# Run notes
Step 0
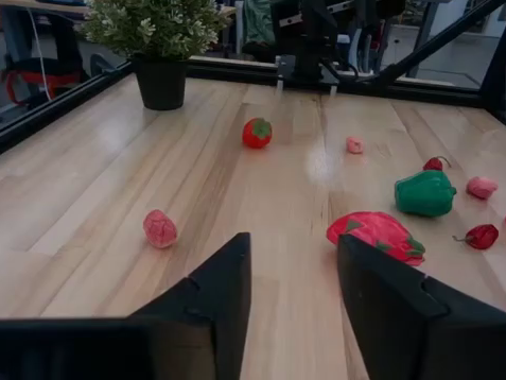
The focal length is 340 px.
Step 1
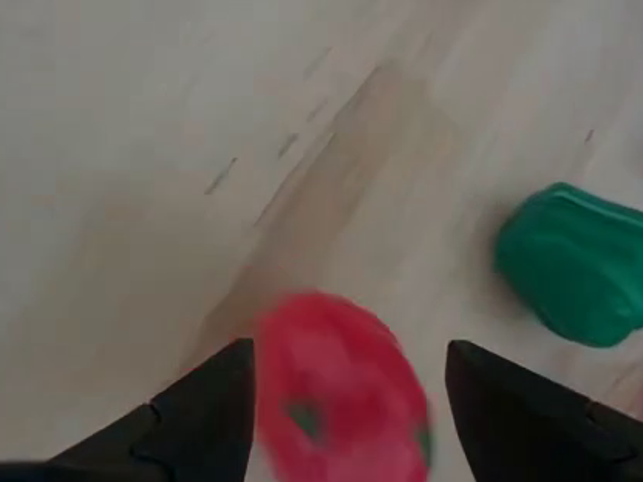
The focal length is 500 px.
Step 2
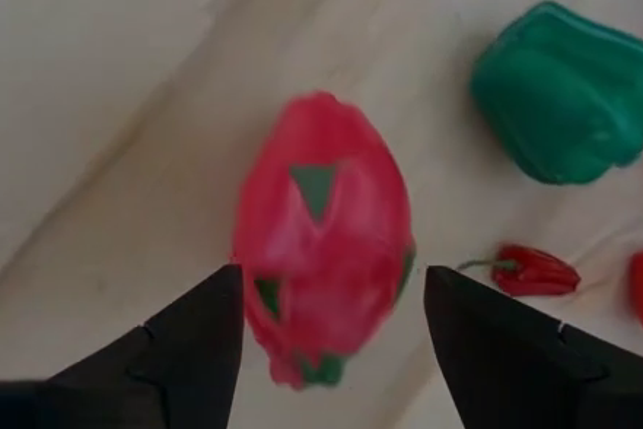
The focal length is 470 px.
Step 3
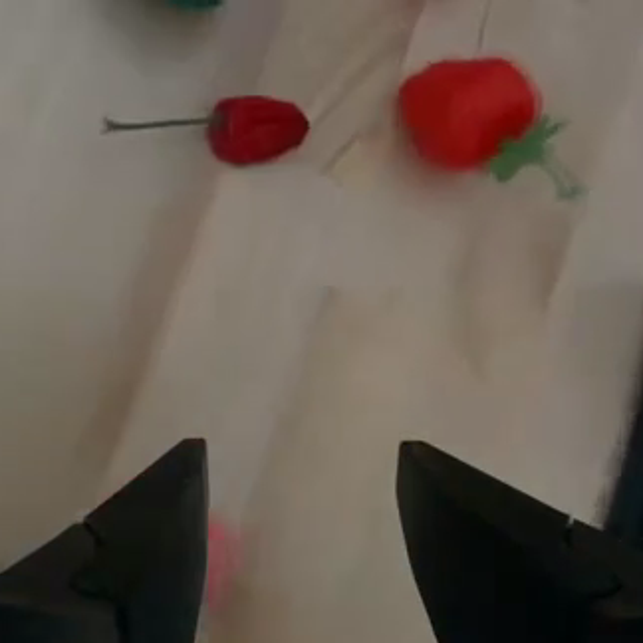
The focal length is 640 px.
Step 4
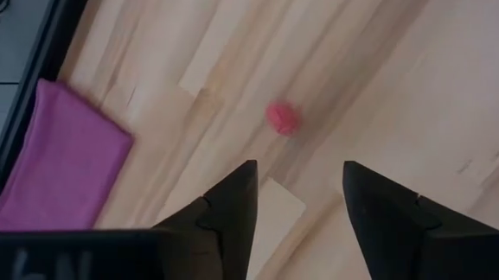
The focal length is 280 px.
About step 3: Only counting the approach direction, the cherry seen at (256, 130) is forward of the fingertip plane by 4.5 in.
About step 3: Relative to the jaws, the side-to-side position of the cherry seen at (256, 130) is 0.3 in left.
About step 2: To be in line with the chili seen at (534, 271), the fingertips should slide 3.1 in right.
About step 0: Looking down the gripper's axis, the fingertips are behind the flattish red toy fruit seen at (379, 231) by 5.8 in.
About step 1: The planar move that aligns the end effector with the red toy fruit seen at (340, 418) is 0.1 in left and 0.6 in down.
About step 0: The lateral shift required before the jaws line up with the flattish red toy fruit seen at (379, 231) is 3.2 in right.
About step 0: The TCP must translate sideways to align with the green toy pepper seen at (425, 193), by 5.9 in right.
